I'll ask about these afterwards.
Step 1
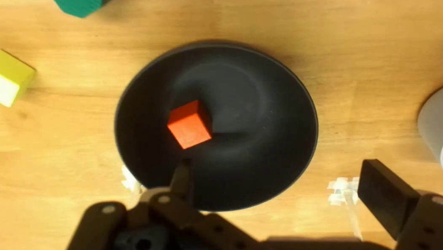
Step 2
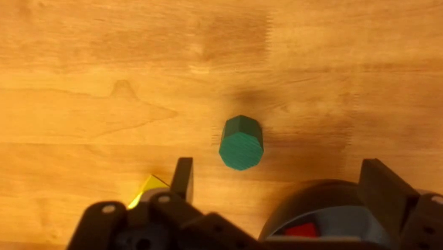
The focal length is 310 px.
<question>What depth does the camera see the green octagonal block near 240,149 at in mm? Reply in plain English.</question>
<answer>Roughly 273 mm from the viewpoint.</answer>
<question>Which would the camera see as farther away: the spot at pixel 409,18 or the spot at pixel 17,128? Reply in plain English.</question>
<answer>The spot at pixel 17,128, by depth.</answer>
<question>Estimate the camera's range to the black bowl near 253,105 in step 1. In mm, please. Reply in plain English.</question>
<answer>I'd estimate 312 mm.</answer>
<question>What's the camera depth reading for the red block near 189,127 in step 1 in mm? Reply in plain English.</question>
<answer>It's 282 mm away.</answer>
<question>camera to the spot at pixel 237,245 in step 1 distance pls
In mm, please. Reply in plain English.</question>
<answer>The spot at pixel 237,245 in step 1 sits about 84 mm away.</answer>
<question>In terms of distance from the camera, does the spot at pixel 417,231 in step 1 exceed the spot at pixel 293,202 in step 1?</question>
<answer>no</answer>
